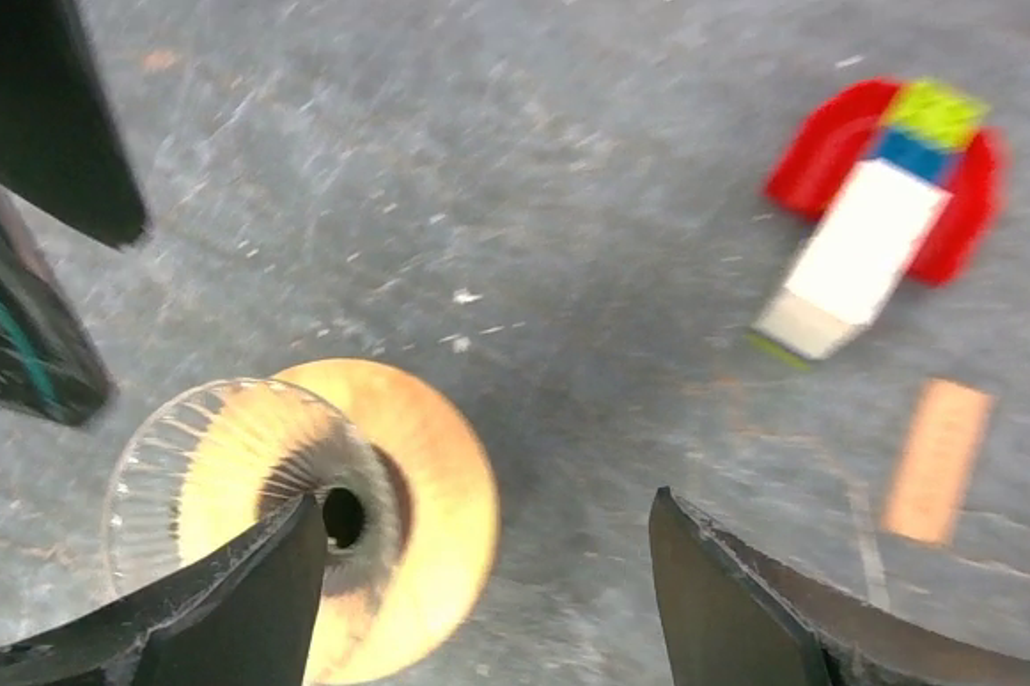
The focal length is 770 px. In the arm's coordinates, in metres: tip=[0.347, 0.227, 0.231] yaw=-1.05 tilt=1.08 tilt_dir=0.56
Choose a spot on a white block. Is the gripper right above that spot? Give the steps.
White block: at (866, 241)
Going straight down, the gripper lands at: (528, 547)
Offset right in the image ≈ 0.137 m
Offset up in the image ≈ 0.115 m
Image right, in the arm's axes = (cos(yaw), sin(yaw)) = (cos(-1.05), sin(-1.05)) = (0.498, -0.867)
Image up, in the arm's axes = (-sin(yaw), cos(yaw)) = (0.867, 0.498)
Move = offset right × image right + offset up × image up = 0.137 × (0.498, -0.867) + 0.115 × (0.867, 0.498) = (0.168, -0.062) m
Target = tip + move = (0.347, 0.227) + (0.168, -0.062) = (0.515, 0.165) m
Length of the move = √(0.168² + (-0.062)²) = 0.179 m
Lined up (within 0.02 m)? 0.179 ≥ 0.02, so no
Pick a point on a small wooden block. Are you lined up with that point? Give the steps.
Small wooden block: at (949, 422)
Going straight down, the gripper lands at: (528, 547)
Offset right in the image ≈ 0.193 m
Offset up in the image ≈ 0.054 m
Image right, in the arm's axes = (cos(yaw), sin(yaw)) = (cos(-1.05), sin(-1.05)) = (0.498, -0.867)
Image up, in the arm's axes = (-sin(yaw), cos(yaw)) = (0.867, 0.498)
Move = offset right × image right + offset up × image up = 0.193 × (0.498, -0.867) + 0.054 × (0.867, 0.498) = (0.143, -0.140) m
Target = tip + move = (0.347, 0.227) + (0.143, -0.140) = (0.490, 0.087) m
Length of the move = √(0.143² + (-0.140)²) = 0.200 m
Lined up (within 0.02 m)? 0.200 ≥ 0.02, so no
